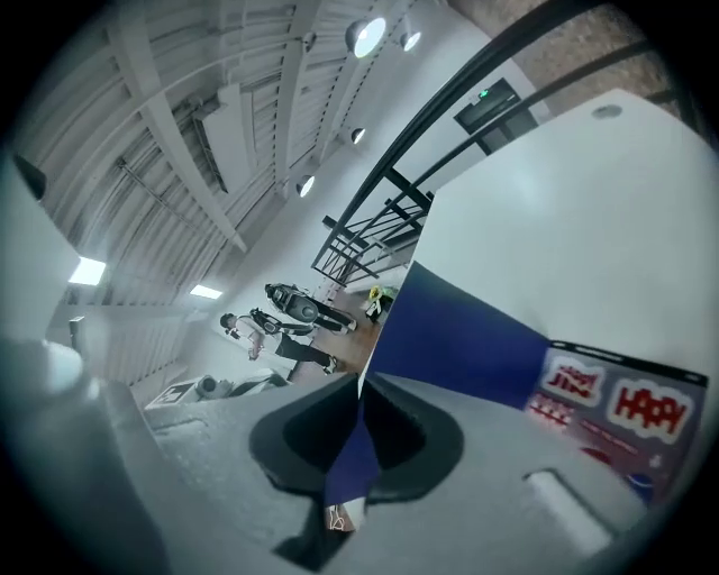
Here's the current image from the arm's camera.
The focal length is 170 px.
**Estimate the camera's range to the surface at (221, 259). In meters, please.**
Maybe 3.3 meters.

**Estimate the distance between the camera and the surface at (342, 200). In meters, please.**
Around 4.8 meters.

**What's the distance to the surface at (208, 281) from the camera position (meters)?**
The depth is 3.2 meters.

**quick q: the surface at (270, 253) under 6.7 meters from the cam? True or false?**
true

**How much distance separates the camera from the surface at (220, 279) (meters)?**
Around 3.5 meters.

